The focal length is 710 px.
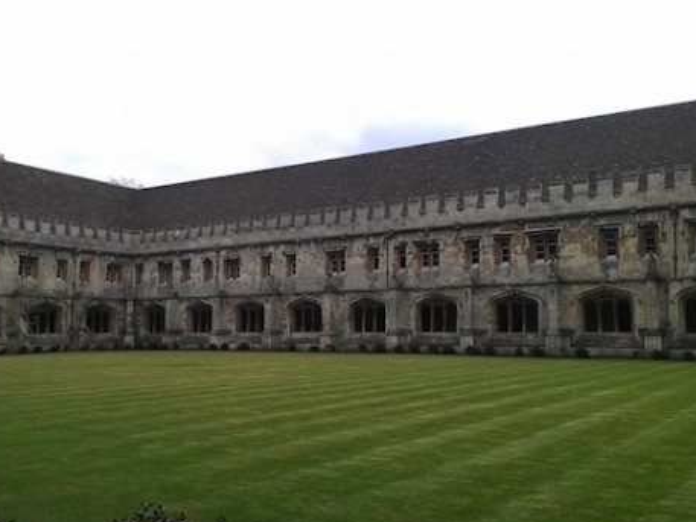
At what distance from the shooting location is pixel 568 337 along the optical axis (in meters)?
30.5

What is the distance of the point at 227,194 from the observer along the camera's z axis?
1755 inches

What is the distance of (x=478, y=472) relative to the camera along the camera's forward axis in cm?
716

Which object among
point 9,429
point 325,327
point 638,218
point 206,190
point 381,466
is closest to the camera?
point 381,466

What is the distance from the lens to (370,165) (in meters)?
40.2

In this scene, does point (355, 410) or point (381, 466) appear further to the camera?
point (355, 410)

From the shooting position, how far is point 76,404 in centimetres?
1196

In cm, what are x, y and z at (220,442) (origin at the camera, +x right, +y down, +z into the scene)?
(-156, 221, 858)

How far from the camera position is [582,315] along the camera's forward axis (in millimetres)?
30769

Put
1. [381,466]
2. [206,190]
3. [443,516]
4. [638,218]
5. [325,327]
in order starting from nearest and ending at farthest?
1. [443,516]
2. [381,466]
3. [638,218]
4. [325,327]
5. [206,190]

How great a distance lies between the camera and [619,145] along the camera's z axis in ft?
106

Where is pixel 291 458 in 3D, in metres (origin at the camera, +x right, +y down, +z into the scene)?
(-0.61, 2.15, 7.68)

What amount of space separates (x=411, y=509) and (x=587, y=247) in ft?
87.8

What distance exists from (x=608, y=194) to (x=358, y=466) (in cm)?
2595

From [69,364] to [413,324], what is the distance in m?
16.8

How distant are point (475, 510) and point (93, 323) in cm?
3904

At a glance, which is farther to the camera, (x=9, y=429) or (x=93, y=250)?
(x=93, y=250)

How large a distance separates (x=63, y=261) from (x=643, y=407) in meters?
34.4

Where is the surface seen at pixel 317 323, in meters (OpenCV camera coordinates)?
(-1.65, 3.37, 38.27)

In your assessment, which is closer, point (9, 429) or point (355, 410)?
point (9, 429)

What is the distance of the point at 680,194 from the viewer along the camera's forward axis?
28.9 meters

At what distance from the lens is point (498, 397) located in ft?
43.4

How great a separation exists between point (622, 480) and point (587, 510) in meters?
1.17
